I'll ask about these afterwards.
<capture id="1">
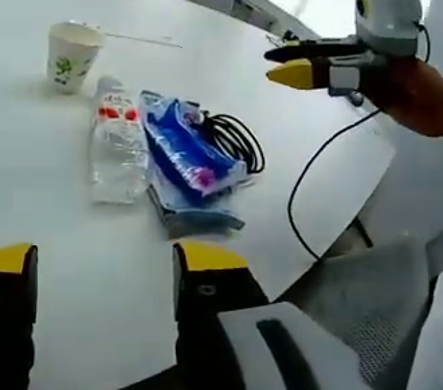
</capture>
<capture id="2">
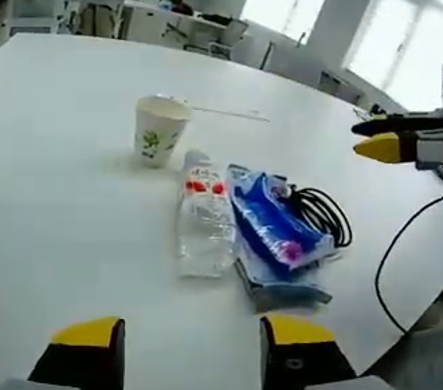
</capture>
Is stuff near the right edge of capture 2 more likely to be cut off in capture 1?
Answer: No.
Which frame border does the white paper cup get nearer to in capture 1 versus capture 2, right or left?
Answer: Left.
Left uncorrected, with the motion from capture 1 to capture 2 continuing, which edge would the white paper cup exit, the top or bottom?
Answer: Bottom.
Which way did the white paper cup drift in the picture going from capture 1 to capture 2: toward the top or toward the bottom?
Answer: Toward the bottom.
